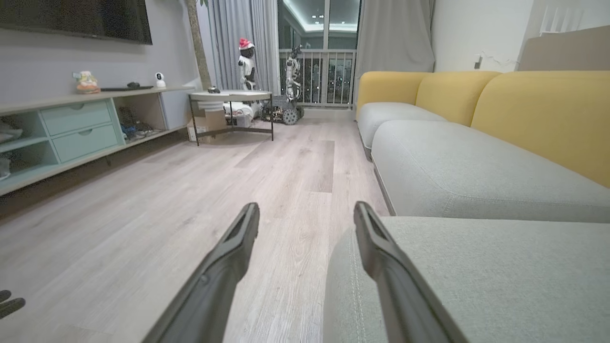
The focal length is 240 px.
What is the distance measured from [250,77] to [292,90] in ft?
2.06

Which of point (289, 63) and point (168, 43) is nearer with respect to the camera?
point (168, 43)

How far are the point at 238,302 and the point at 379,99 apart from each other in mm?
2516

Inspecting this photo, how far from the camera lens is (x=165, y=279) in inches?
30.52

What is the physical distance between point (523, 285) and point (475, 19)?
2.63 metres

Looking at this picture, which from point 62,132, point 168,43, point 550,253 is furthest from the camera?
point 168,43

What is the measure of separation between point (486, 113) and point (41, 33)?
273.1 cm

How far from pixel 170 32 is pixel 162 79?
0.63 metres

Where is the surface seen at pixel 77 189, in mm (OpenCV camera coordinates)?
(-1374, 112, 1395)

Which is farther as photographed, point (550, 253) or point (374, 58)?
point (374, 58)

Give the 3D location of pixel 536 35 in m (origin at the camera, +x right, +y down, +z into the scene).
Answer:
(1.485, -0.870, 1.442)

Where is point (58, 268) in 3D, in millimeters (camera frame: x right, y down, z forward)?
(-879, 351, 810)

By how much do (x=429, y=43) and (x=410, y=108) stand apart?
162.9cm

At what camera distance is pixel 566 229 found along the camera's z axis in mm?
428

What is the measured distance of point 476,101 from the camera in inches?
58.49

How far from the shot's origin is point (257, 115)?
133.02 inches

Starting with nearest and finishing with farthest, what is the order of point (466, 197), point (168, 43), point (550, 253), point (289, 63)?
point (550, 253) → point (466, 197) → point (168, 43) → point (289, 63)

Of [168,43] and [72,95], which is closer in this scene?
[72,95]

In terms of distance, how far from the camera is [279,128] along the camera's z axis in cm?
289.9

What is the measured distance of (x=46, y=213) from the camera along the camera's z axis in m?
1.14

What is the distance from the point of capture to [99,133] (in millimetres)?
1461

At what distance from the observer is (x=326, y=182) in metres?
1.48

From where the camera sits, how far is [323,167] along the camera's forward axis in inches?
67.63
